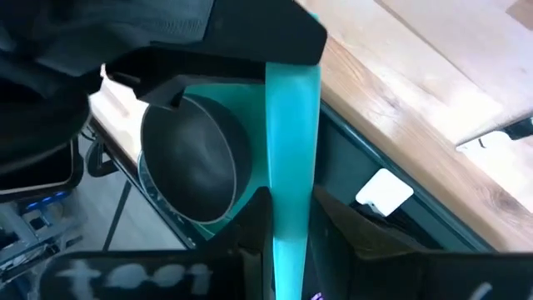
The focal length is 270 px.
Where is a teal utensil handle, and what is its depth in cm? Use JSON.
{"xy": [291, 125], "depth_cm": 9.8}
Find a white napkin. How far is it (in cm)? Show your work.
Position in the image: (383, 192)
Edges: (369, 181), (398, 207)
Size in pixels = sqrt((398 - 369)^2 + (207 - 181)^2) = 39 px
Physical size ≈ 3.7 cm
Depth = focal length * physical size / size in pixels = 270 * 3.7 / 39 = 25.6 cm
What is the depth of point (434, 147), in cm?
24.5
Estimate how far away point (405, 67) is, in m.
0.238
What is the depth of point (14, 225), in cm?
200.0
